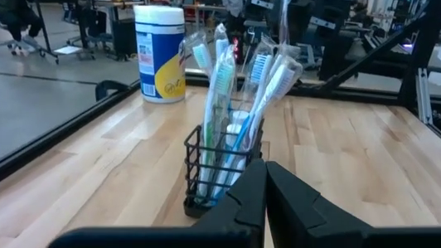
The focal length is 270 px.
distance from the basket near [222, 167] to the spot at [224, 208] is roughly 24 centimeters
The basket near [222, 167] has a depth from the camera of 30 centimeters.
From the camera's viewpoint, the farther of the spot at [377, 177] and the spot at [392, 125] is the spot at [392, 125].
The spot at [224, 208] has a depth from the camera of 7 centimeters.
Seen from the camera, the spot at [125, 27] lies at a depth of 351 centimeters.
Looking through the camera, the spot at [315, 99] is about 72 centimeters away.
